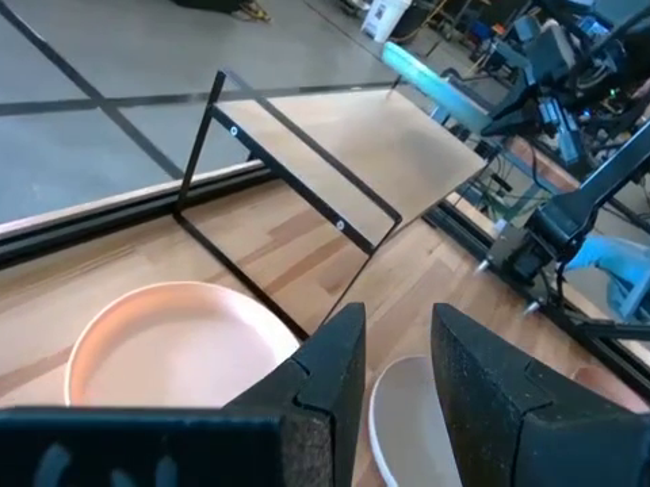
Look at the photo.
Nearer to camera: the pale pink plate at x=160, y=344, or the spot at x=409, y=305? the pale pink plate at x=160, y=344
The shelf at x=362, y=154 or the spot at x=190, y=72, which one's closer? the shelf at x=362, y=154
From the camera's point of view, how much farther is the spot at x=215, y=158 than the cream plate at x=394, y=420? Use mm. 1574 mm
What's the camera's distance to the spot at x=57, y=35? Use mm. 2373 mm
